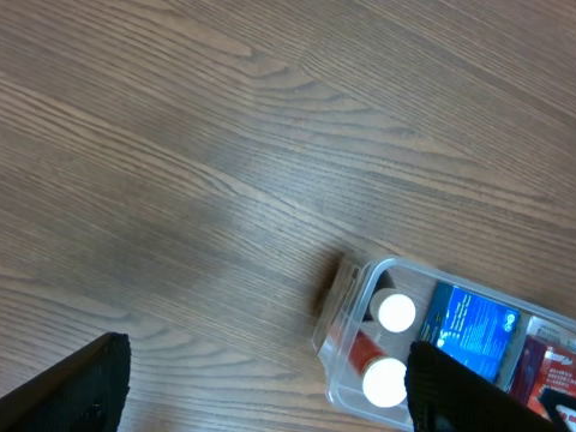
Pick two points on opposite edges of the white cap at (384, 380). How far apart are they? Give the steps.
True size ≈ 3.5 cm
Opposite edges: (384, 358), (384, 407)
Apparent size = 407 - 358 = 49 px
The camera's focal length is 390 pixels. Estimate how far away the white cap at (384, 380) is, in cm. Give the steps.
Depth = focal length · true size / apparent size = 390 · 3.5 / 49 = 27.9 cm
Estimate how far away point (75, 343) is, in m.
0.372
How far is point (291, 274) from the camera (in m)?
0.399
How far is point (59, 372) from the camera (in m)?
0.071
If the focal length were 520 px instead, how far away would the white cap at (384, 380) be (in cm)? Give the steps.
Depth = focal length · true size / apparent size = 520 · 3.5 / 49 = 37.1 cm
